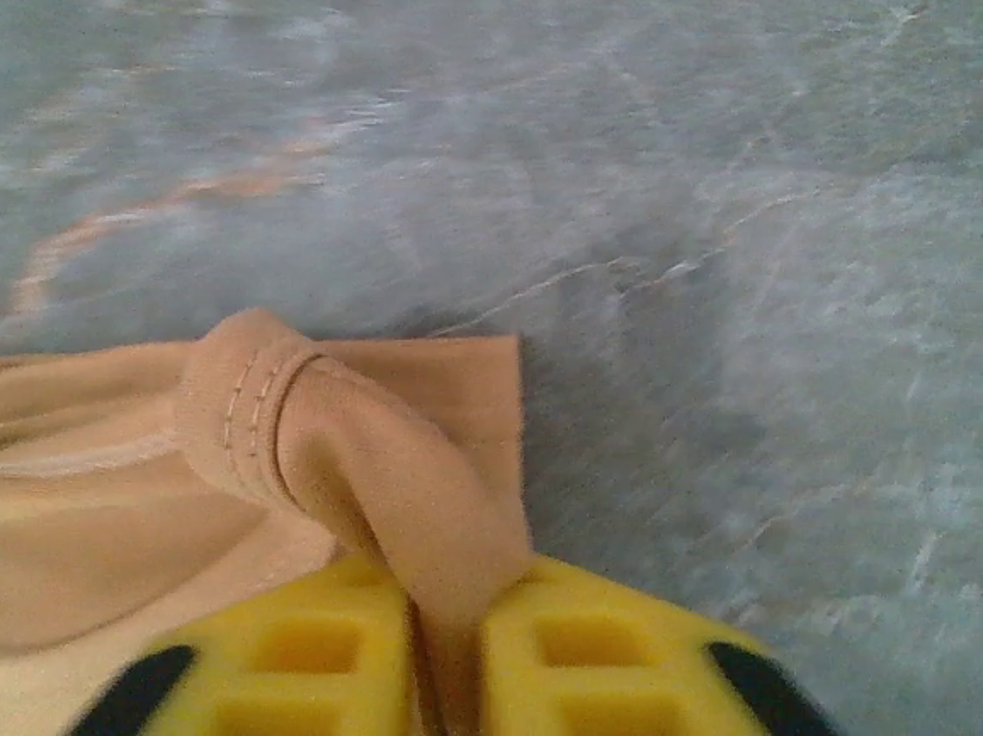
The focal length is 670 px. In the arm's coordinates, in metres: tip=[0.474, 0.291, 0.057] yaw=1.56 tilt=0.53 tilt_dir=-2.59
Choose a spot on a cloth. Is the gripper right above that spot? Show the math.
Cloth: at (116, 493)
Where the gripper would land: (448, 572)
Error right in the image ≈ -0.073 m
Error up in the image ≈ 0.001 m
Image right, in the arm's axes = (cos(yaw), sin(yaw)) = (cos(1.56), sin(1.56)) = (0.011, 1.000)
Image up, in the arm's axes = (-sin(yaw), cos(yaw)) = (-1.000, 0.011)
Move = error right × image right + error up × image up = -0.073 × (0.011, 1.000) + 0.001 × (-1.000, 0.011) = (-0.002, -0.073) m
Target = tip + move = (0.474, 0.291) + (-0.002, -0.073) = (0.472, 0.218) m
Length of the move = √((-0.002)² + (-0.073)²) = 0.073 m
Lined up (within 0.02 m)? 0.073 ≥ 0.02, so no
